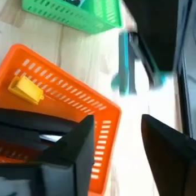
how far sideways is the black stapler located at (x=21, y=131) from the tool tip
Give it in millimetres.
Answer:
Left: 93 mm.
The black stapler located at (x=21, y=131) - up or down from the tool axis in the wrist image?
Answer:
Down.
Which way is the orange bin located at (x=95, y=106), left or right of the gripper jaws?
Answer:
Left.
What's the distance from my viewpoint to the black stapler located at (x=21, y=131), in millimetres?
Answer:
181 mm.
What is the distance between the camera and the orange bin located at (x=95, y=106), in millimetres?
Answer:
249 mm.
